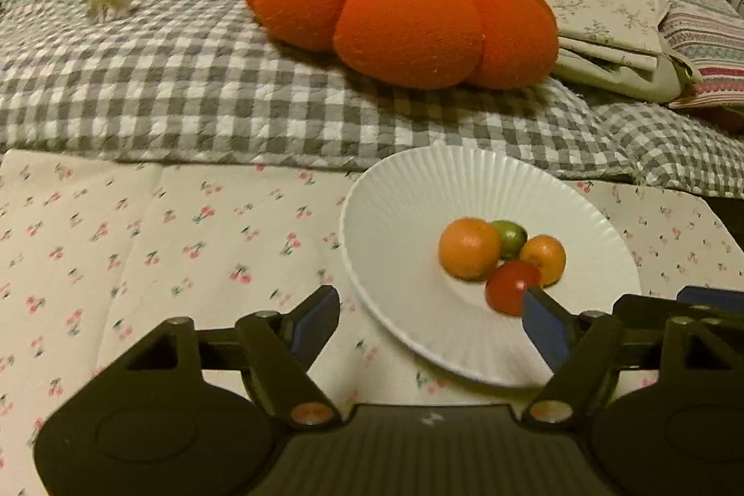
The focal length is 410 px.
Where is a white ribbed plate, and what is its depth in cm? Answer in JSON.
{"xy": [415, 180], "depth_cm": 30.8}
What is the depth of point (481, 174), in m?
0.34
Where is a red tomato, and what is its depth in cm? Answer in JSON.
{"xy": [510, 294], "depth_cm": 25.0}
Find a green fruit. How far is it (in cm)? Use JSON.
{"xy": [510, 237], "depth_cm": 28.6}
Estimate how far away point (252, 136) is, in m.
0.31
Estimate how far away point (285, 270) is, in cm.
24.7
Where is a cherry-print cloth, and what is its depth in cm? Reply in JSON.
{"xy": [136, 235], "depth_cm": 23.3}
